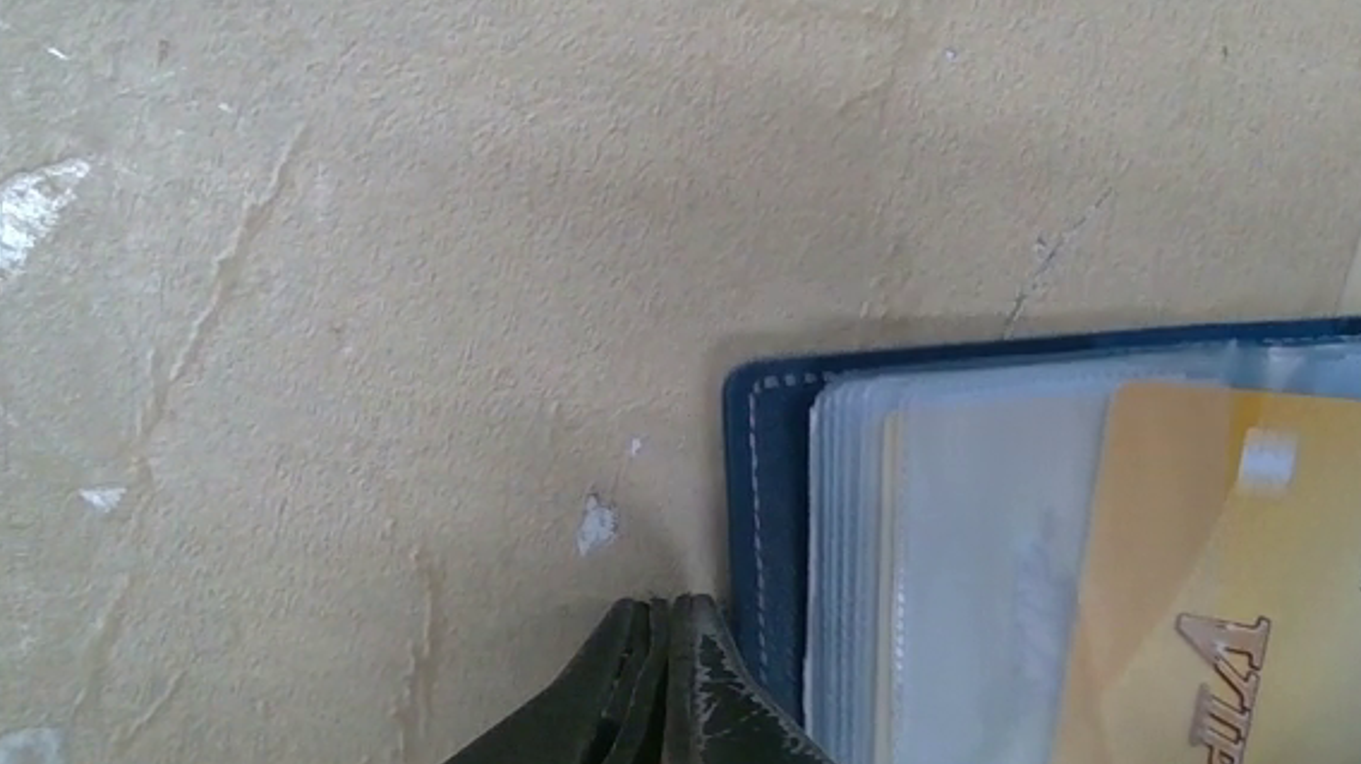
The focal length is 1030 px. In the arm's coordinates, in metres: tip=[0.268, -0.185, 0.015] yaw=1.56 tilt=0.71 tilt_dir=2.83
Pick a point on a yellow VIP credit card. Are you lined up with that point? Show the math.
Yellow VIP credit card: at (1261, 489)
Where the gripper would land, going straight down: (661, 608)
Error right in the picture: about 0.088 m
Error up in the picture: about 0.017 m
Picture right, in the arm's axes = (cos(yaw), sin(yaw)) = (cos(1.56), sin(1.56)) = (0.011, 1.000)
Picture up, in the arm's axes = (-sin(yaw), cos(yaw)) = (-1.000, 0.011)
Move = error right * picture right + error up * picture up = 0.088 * (0.011, 1.000) + 0.017 * (-1.000, 0.011) = (-0.016, 0.088) m
New position = tip + move = (0.268, -0.185) + (-0.016, 0.088) = (0.252, -0.097) m
Length of the move = sqrt((-0.016)^2 + 0.088^2) = 0.089 m
Lined up (within 0.02 m)? 0.089 >= 0.02, so no
